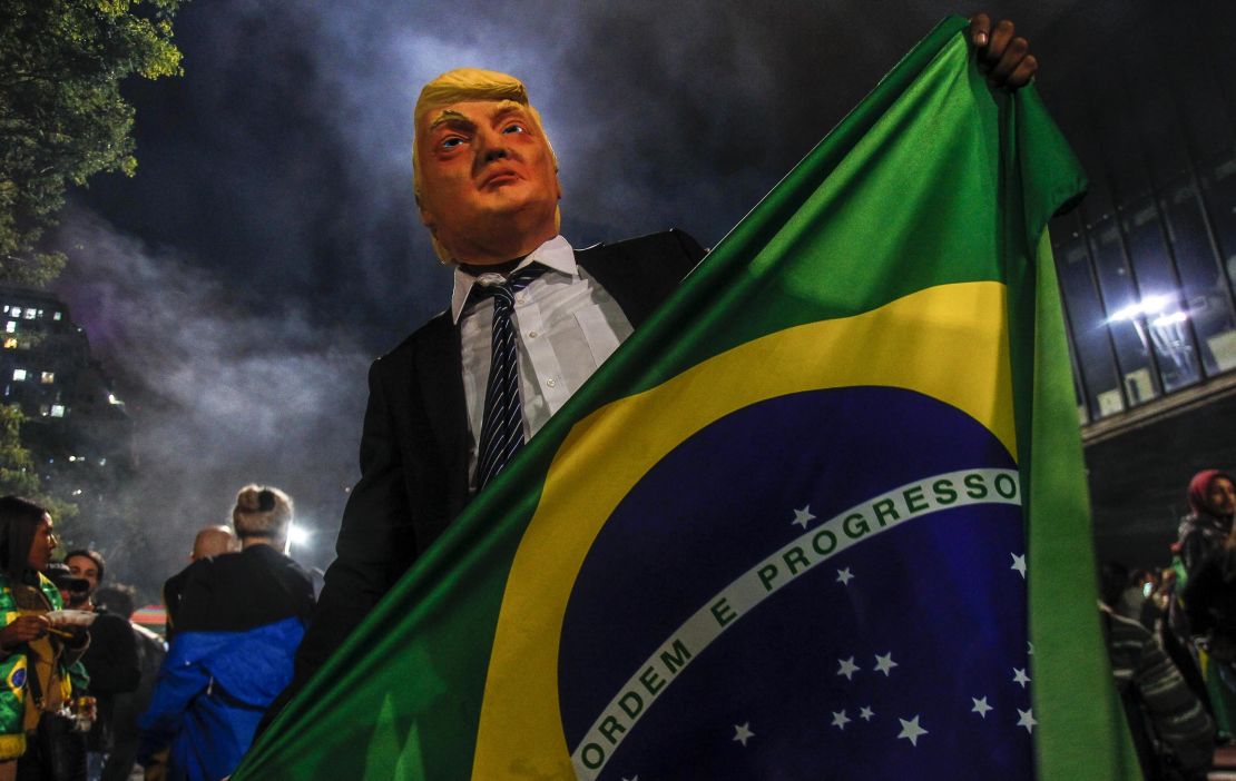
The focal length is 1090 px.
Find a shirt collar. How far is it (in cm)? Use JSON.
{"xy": [540, 255], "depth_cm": 169.9}
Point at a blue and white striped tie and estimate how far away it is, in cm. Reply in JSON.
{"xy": [502, 379], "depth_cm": 158.1}
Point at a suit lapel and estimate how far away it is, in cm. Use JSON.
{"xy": [445, 401], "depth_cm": 163.4}
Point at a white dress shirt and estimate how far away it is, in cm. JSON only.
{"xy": [542, 337], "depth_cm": 161.4}
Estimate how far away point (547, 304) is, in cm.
166.8
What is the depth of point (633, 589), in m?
1.290
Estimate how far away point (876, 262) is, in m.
1.434
